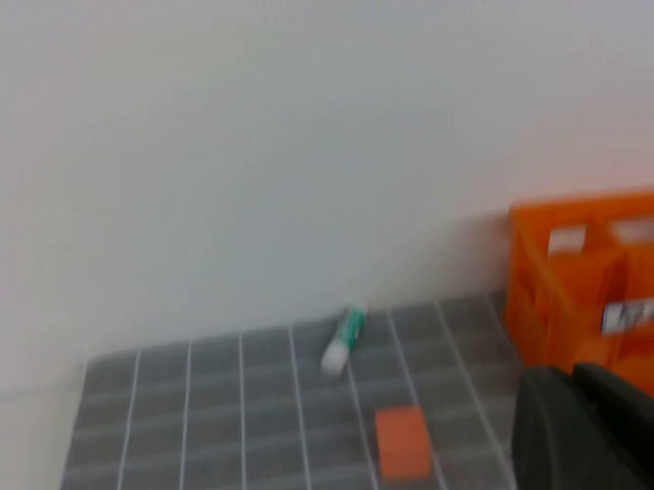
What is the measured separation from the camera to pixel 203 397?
1.848 ft

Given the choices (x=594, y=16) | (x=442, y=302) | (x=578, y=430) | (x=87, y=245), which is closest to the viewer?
(x=578, y=430)

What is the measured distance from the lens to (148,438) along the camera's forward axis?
53.4 centimetres

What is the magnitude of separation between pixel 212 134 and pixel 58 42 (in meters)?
0.12

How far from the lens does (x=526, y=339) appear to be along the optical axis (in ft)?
1.73

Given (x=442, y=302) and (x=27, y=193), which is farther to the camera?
(x=442, y=302)

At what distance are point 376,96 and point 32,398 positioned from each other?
45.6cm

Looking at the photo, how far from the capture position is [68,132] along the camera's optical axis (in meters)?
0.47

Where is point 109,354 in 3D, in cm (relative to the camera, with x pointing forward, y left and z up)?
(62.3, 21.4, -10.2)

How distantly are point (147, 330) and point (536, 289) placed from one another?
0.36 meters

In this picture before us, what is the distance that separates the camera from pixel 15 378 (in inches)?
24.76

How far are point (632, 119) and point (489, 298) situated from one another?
210 millimetres

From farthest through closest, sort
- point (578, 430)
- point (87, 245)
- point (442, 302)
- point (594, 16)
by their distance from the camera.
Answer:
point (442, 302), point (87, 245), point (594, 16), point (578, 430)

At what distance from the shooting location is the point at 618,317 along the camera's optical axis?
0.41 m

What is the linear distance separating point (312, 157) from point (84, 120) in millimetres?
174

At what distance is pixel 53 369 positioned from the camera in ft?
2.06

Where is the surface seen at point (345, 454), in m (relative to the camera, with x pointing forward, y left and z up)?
(0.497, -0.018, -0.162)

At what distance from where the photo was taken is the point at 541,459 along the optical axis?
0.10 m

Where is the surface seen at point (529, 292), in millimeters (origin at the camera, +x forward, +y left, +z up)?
(516, -172, -33)

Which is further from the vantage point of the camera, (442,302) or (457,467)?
(442,302)

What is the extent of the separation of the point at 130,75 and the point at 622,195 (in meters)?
0.39

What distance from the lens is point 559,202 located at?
50.8 cm
